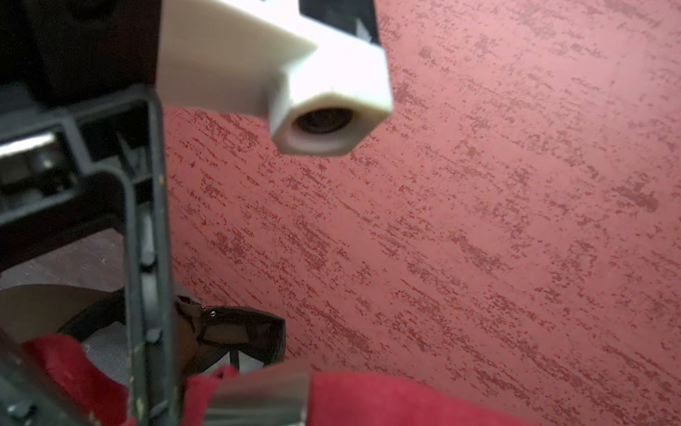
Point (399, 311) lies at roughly 0.559 m from the camera.
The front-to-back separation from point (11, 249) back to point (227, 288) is 0.567 m.
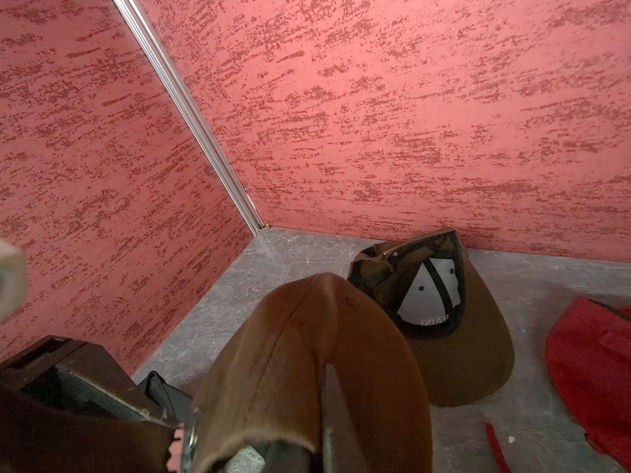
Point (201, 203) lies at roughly 0.749 m from the camera.
